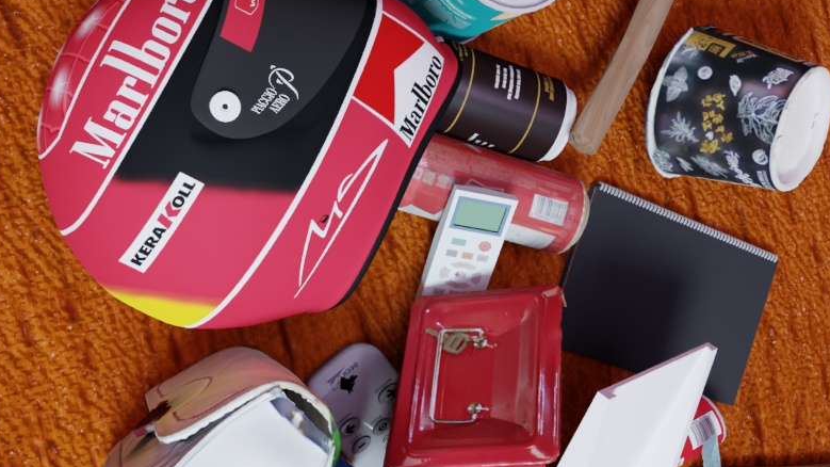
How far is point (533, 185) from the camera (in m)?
0.76
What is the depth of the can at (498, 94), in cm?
78.7
